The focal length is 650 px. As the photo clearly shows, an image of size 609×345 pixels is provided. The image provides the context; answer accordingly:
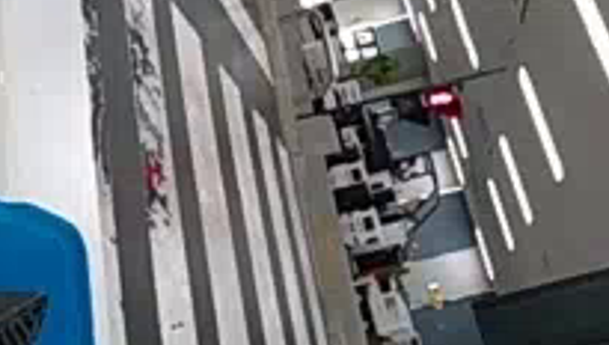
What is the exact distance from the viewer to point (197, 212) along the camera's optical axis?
3474 mm

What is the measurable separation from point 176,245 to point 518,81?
491.8cm

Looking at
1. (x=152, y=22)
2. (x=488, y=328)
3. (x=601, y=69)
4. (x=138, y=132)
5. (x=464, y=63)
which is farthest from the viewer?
(x=464, y=63)

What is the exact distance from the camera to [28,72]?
0.601 m

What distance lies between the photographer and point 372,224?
31.770 feet

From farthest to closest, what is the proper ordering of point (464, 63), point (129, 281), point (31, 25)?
point (464, 63) > point (129, 281) > point (31, 25)

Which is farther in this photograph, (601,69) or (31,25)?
(601,69)

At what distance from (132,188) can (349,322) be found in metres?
4.863

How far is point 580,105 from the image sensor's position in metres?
5.367

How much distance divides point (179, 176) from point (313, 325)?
3025 millimetres

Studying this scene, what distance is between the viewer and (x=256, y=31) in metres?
7.102

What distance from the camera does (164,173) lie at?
3.093m

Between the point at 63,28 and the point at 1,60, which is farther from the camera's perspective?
the point at 63,28

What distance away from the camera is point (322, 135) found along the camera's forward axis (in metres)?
7.378

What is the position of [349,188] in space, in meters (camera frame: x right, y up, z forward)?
(0.635, -0.222, 9.585)

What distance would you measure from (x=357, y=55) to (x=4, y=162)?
26.012ft

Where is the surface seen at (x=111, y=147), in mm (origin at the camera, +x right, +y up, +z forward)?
(-781, 104, 2570)

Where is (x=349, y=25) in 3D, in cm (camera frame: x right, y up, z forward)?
(56.8, 192.6, 831.8)

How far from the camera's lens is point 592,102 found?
5047mm

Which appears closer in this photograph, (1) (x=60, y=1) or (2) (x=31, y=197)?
(2) (x=31, y=197)

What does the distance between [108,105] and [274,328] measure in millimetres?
2365

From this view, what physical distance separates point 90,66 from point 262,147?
3.194m

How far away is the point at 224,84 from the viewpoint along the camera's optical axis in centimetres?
479.6
